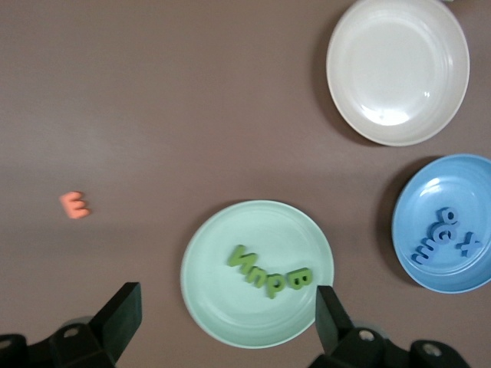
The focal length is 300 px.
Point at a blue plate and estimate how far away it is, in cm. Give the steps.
Pixel: (406, 231)
Edge pixels: (441, 158), (441, 292)
Span in the image = 292 - 158 = 134 px
True span ≈ 19.0 cm
Distance = focal length × true span / span in the image = 300 × 19.0 / 134 = 42.5 cm
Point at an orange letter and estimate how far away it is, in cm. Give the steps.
Pixel: (74, 205)
Edge pixels: (68, 192), (81, 218)
Span in the image = √((81 - 68)² + (218 - 192)²) = 29 px
True span ≈ 3.5 cm
Distance = focal length × true span / span in the image = 300 × 3.5 / 29 = 36.2 cm
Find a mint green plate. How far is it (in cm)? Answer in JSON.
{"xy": [205, 261], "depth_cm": 39.2}
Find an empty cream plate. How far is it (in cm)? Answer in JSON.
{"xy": [398, 69], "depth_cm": 40.5}
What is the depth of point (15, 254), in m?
0.37
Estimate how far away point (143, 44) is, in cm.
37.0
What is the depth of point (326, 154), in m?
0.41
